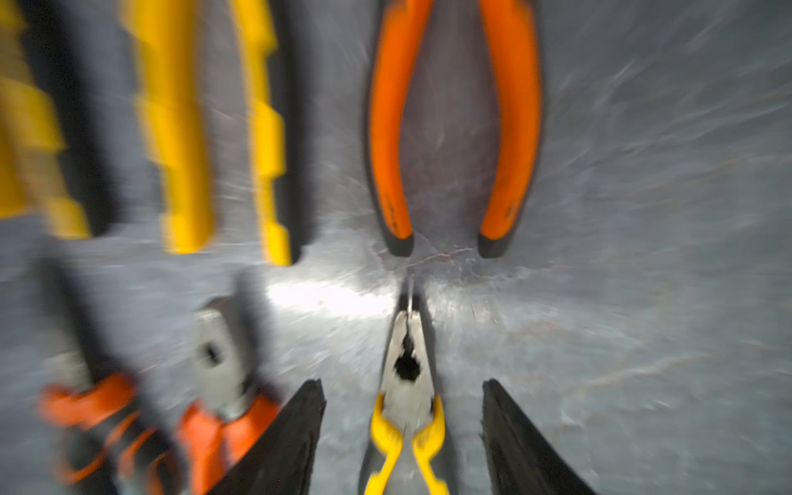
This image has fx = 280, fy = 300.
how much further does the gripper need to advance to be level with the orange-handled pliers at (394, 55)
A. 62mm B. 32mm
B
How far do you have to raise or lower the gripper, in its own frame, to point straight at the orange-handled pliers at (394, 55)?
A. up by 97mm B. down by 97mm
A
